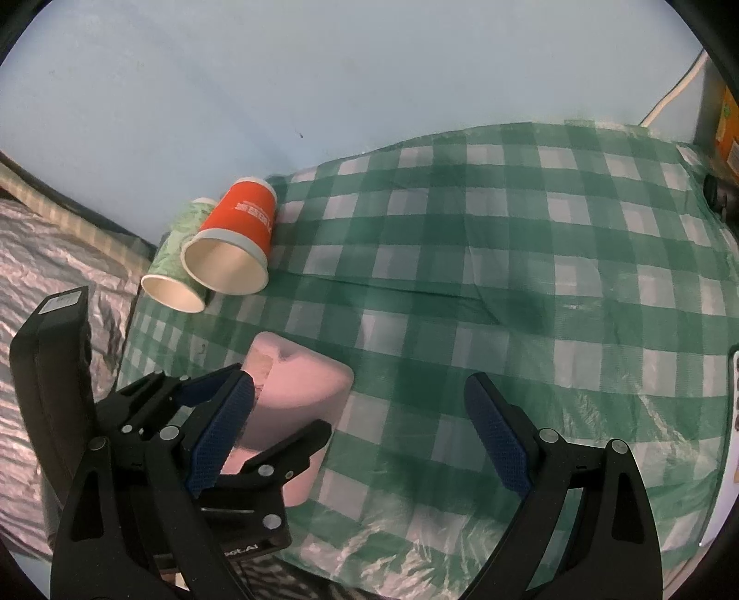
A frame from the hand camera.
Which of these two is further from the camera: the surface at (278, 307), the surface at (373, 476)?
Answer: The surface at (278, 307)
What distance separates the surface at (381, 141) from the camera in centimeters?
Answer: 26.9 centimetres
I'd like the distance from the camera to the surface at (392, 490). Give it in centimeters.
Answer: 15.1 centimetres
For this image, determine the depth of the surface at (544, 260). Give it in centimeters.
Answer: 16.3 centimetres
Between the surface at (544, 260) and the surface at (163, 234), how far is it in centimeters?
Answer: 68.2 centimetres
